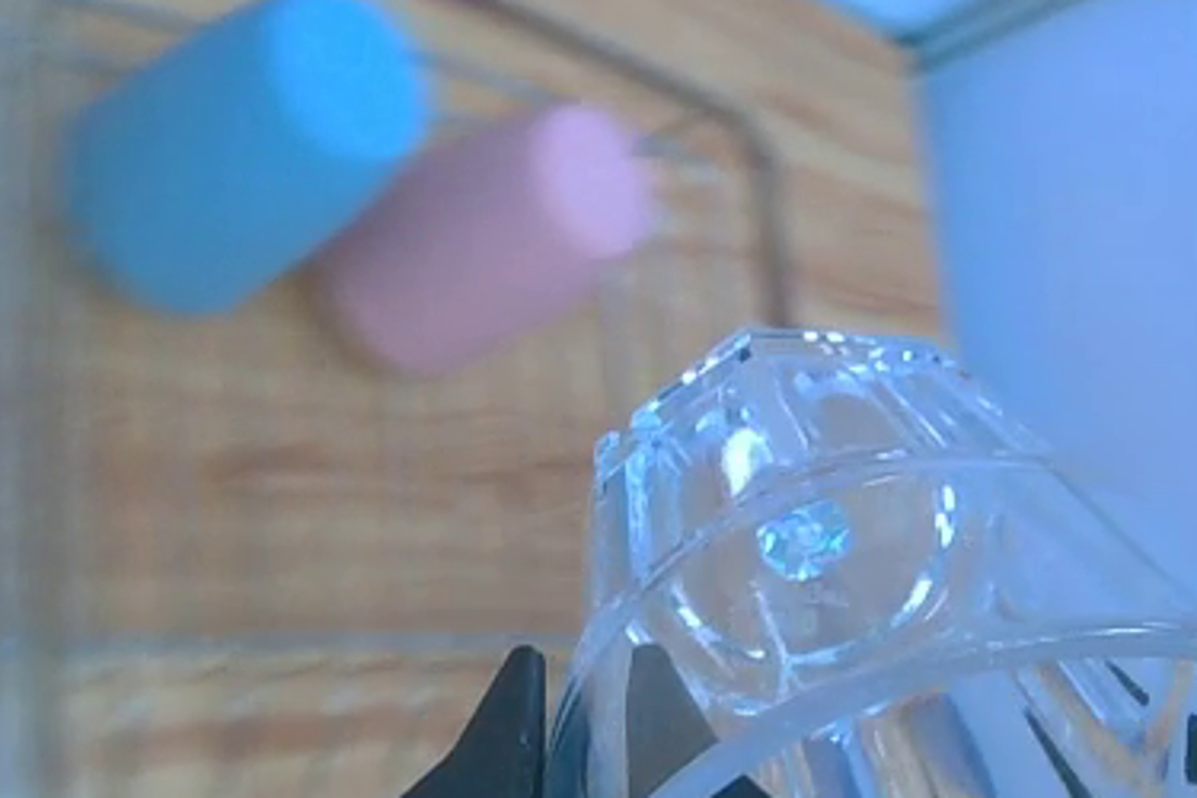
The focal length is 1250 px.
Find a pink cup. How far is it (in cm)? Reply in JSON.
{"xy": [505, 225], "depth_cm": 40.0}
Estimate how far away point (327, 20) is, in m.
0.34
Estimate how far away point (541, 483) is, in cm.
55.2
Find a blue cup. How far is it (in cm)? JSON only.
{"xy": [237, 148], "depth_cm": 34.3}
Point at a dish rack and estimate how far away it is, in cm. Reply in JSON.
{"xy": [266, 560], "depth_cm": 44.7}
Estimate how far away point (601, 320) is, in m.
0.60
